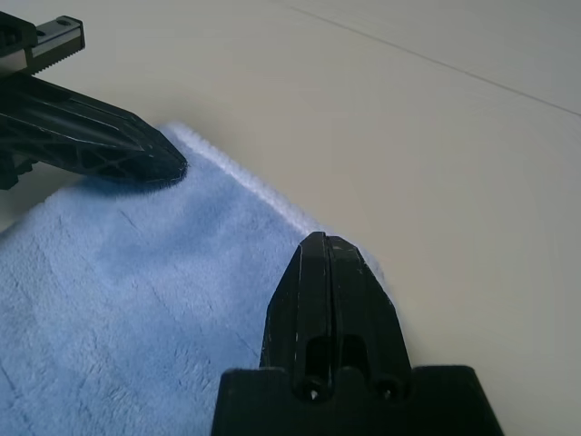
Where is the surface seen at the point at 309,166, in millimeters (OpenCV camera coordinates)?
(16, -35, 241)

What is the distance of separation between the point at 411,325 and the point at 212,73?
266 millimetres

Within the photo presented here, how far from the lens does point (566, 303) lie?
182mm

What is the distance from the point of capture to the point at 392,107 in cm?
29.6

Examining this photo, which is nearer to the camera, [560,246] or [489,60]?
[560,246]

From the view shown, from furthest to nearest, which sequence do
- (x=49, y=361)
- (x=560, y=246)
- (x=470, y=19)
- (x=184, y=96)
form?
(x=470, y=19)
(x=184, y=96)
(x=560, y=246)
(x=49, y=361)

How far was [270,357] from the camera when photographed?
7.6 cm

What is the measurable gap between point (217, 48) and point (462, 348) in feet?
1.090

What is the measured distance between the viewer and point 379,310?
3.37 inches

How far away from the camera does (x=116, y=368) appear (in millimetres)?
124

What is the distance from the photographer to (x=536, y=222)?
21.8 centimetres

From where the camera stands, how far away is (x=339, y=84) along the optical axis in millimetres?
316

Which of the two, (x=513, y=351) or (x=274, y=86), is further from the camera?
(x=274, y=86)

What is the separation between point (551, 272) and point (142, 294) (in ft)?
0.686

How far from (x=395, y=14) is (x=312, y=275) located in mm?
450

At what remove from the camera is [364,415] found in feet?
0.189

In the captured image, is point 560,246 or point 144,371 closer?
point 144,371

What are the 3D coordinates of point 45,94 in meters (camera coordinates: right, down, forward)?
(-0.109, -0.056, 0.161)

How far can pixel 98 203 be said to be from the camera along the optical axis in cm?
17.8

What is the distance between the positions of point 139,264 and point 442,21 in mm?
457

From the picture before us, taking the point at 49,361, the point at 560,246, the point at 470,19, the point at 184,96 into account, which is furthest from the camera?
the point at 470,19

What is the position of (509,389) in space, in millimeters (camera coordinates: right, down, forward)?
(96, 74, 153)

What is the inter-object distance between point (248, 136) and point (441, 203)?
140 mm
